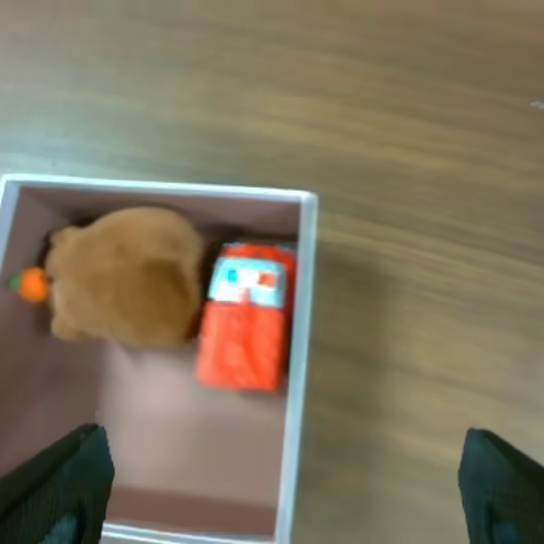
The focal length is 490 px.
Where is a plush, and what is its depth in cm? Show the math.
Pixel: (124, 275)
Endpoints: (46, 271), (202, 282)
Span in the image = sqrt((202 - 46)^2 + (282 - 271)^2) = 156 px
Real span: about 9.9 cm
Distance = focal length * real span / span in the image = 490 * 9.9 / 156 = 31.1 cm
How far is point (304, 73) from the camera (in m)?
0.408
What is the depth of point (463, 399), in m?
0.340
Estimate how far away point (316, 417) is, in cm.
34.4
